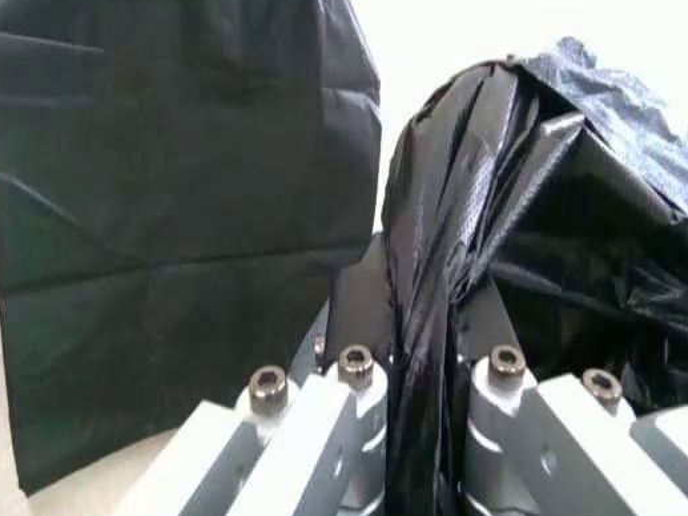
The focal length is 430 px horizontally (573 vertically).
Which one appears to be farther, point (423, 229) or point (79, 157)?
point (79, 157)

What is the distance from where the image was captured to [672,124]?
0.173 meters

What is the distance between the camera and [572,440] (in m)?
0.066

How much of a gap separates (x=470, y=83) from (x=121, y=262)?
0.283m

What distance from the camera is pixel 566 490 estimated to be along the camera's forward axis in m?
0.069

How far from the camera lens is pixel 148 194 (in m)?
0.327

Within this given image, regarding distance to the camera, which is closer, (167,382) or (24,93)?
(24,93)

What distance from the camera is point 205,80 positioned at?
326 mm

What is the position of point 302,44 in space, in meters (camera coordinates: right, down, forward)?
(-0.033, -0.132, 0.361)

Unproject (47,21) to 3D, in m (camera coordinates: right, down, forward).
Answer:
(-0.175, -0.105, 0.266)

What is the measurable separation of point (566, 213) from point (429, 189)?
7.1 centimetres

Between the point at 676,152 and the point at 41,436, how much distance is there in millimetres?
406

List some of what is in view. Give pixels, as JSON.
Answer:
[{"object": "film", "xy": [437, 339]}]

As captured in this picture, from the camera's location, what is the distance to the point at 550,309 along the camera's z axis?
166 millimetres

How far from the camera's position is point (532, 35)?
1.826 feet

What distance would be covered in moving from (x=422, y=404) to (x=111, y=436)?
336mm

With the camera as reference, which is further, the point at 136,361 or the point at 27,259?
the point at 136,361

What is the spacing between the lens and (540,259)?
0.161 metres
